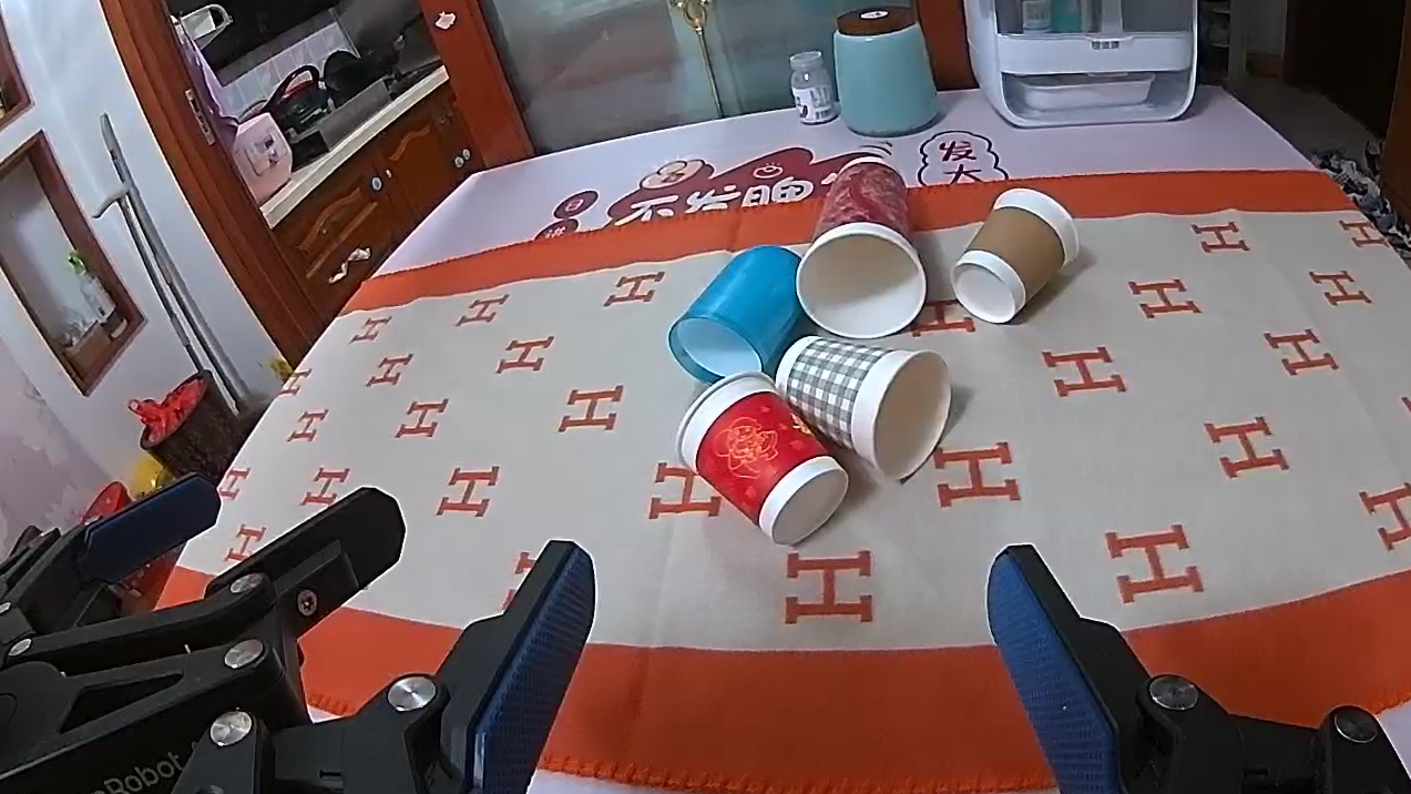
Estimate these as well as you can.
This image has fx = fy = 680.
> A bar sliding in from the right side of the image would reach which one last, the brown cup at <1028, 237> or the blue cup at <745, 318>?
the blue cup
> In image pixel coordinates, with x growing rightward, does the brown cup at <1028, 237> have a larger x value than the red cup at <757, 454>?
yes
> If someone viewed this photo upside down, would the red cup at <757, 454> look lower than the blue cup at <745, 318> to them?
no
